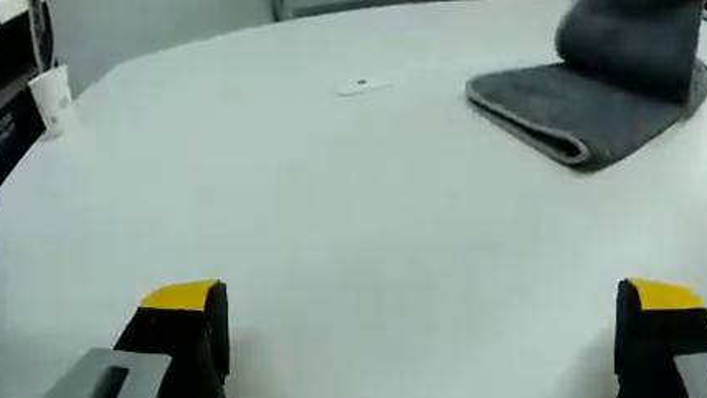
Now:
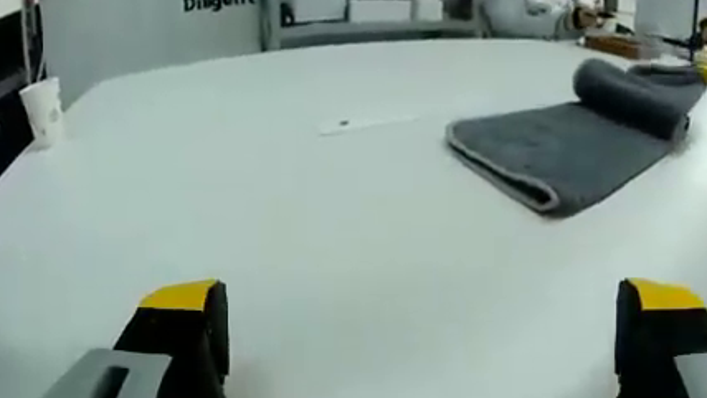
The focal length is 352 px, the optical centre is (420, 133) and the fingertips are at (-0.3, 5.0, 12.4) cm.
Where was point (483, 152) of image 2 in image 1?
[506, 106]
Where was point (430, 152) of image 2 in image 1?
[449, 108]
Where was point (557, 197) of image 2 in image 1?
[587, 149]
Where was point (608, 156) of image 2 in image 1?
[637, 107]
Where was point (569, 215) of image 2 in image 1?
[598, 169]
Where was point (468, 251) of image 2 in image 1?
[493, 208]
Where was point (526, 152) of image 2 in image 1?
[552, 105]
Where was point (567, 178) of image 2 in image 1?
[596, 131]
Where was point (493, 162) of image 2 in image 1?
[517, 115]
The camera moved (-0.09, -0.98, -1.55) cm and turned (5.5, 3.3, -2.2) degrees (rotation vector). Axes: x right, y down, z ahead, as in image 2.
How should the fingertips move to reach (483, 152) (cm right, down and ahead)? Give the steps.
Same point in image 1: (506, 106)
Lens distortion: too large to triangulate
Depth ≈ 30.5 cm
Right of the camera = (x - centre x) × depth / focal length = (483 - 420) × 30.5 / 352 = 5.5 cm
Down from the camera = (y - centre y) × depth / focal length = (152 - 133) × 30.5 / 352 = 1.6 cm
From the fingertips = (right, down, depth) - fingertips = (5.5, 1.6, 30.5) - (-0.3, 5.0, 12.4) = (5.8, -3.4, 18.1) cm
Between the fingers? no
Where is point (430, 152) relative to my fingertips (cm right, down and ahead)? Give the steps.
Same point in image 1: (449, 108)
Lens distortion: small
With the camera's turn undone = (449, 108) rotated by (-5.5, -3.3, 2.2) degrees = (429, 143)
Parallax in y = 143 - 152 = -9 px, too small to triangulate
Depth ≈ 32.9 cm
Right of the camera = (x - centre x) × depth / focal length = (430 - 420) × 32.9 / 352 = 0.9 cm
Down from the camera = (y - centre y) × depth / focal length = (152 - 133) × 32.9 / 352 = 1.8 cm
From the fingertips = (right, down, depth) - fingertips = (0.9, 1.8, 32.9) - (-0.3, 5.0, 12.4) = (1.2, -3.2, 20.5) cm
Between the fingers? no
